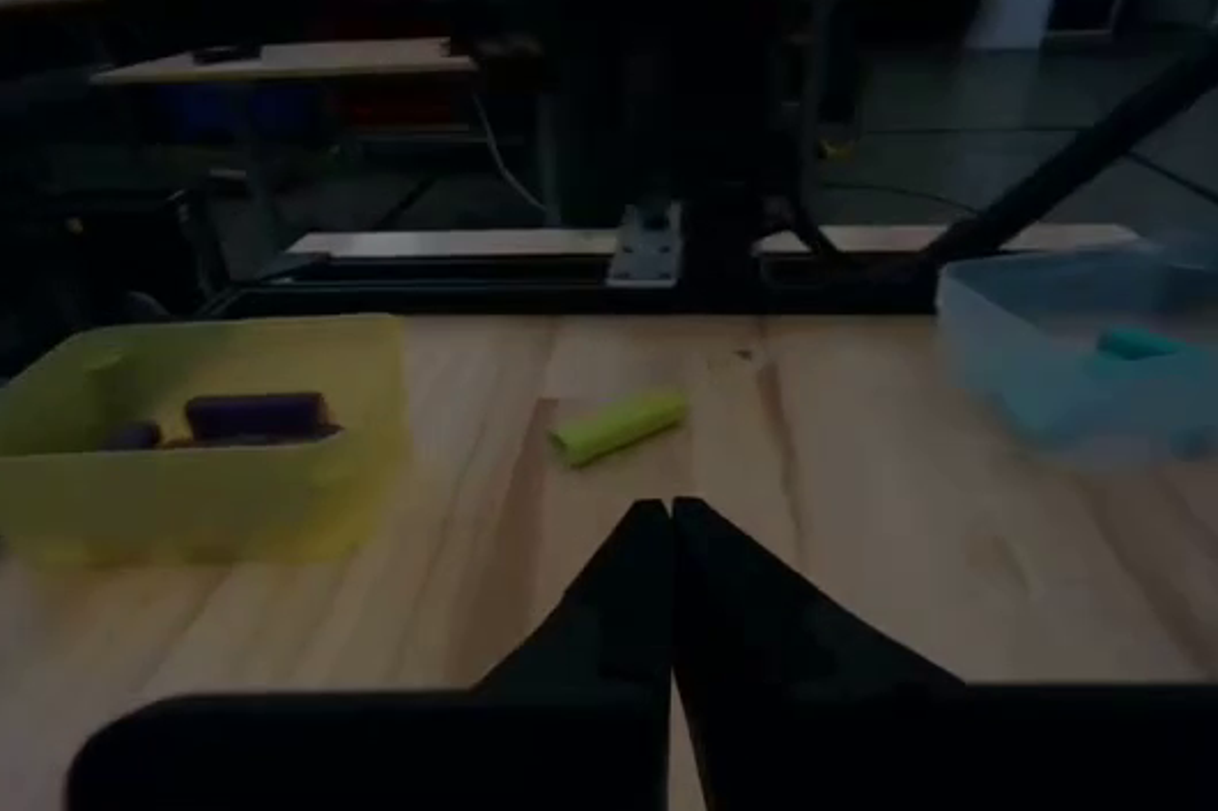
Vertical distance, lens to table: 0.239 meters
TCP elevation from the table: 0.163 meters
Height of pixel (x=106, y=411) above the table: 0.021 meters
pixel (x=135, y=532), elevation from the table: 0.022 meters
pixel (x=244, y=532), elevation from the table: 0.018 meters
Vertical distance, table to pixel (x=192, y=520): 0.028 meters
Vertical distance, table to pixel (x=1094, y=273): 0.042 meters
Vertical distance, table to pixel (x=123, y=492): 0.046 meters
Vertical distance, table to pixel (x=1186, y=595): 0.000 meters
